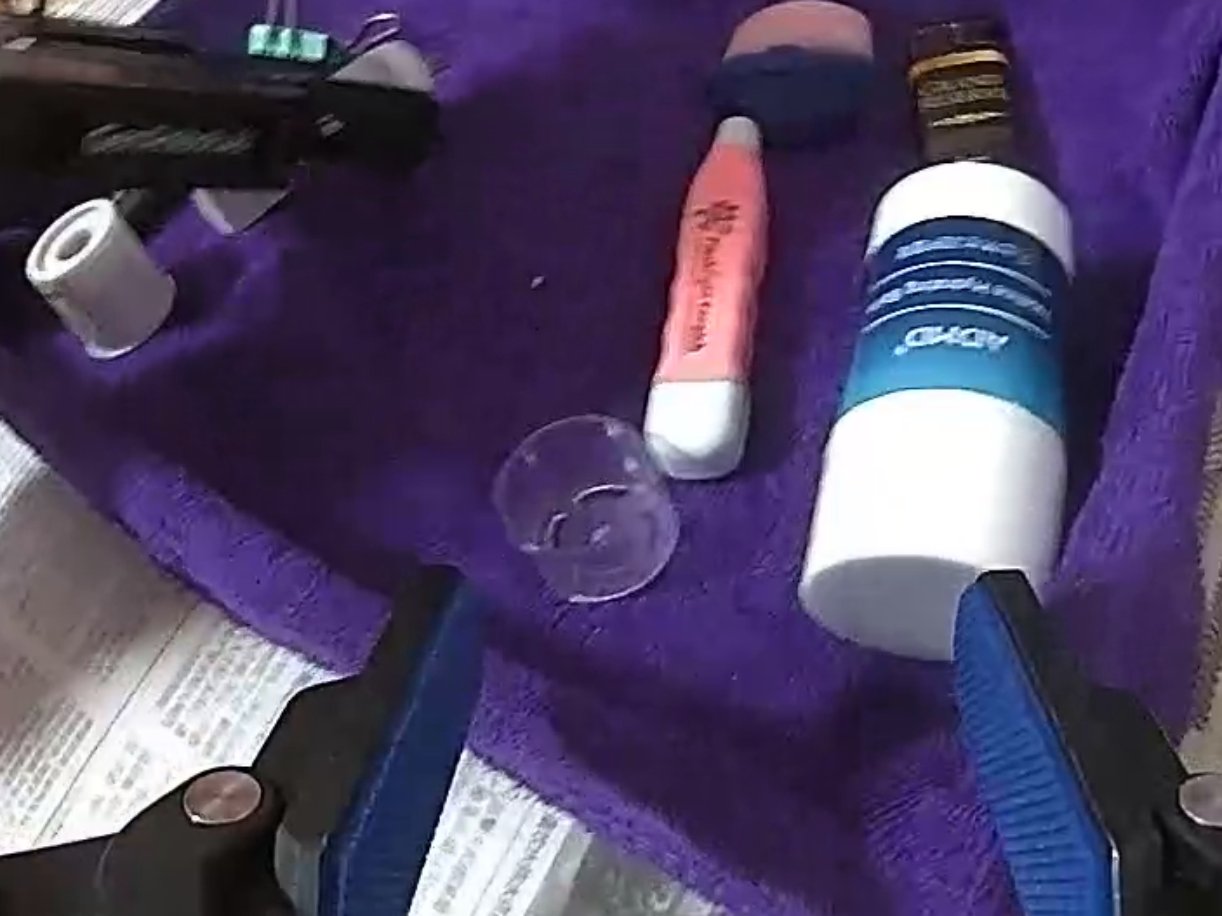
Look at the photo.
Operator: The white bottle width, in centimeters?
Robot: 3.2 cm
